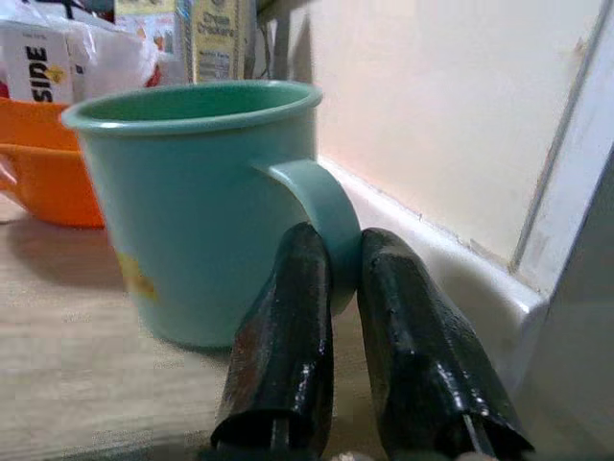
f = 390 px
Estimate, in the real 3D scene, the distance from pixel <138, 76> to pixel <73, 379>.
around 29.1 centimetres

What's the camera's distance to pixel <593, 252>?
around 11.8 centimetres

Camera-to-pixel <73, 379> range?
around 10.9 centimetres

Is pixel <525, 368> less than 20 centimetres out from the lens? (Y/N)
Y

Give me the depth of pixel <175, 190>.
around 10.5 centimetres

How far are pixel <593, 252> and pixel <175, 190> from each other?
around 12.5 centimetres

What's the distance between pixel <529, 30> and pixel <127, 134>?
around 13.4 centimetres

